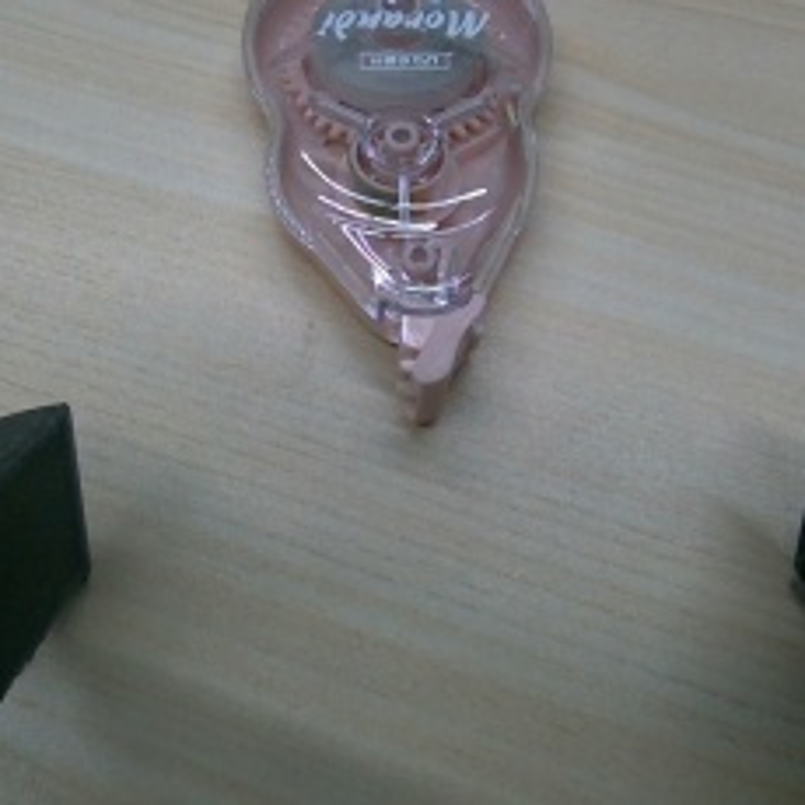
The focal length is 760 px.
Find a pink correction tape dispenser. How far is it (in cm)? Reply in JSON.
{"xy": [397, 54], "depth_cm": 12.3}
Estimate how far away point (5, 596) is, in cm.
6.9
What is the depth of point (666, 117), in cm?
13.6
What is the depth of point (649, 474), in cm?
10.6
